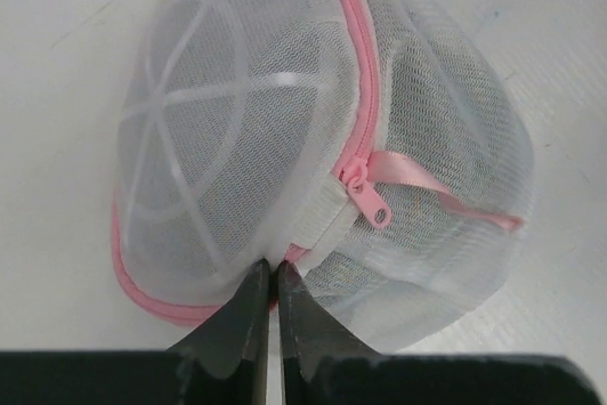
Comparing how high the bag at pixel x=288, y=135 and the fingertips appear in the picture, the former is higher.
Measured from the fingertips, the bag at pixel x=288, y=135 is 5 centimetres away.
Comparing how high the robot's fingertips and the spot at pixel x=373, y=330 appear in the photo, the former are higher.
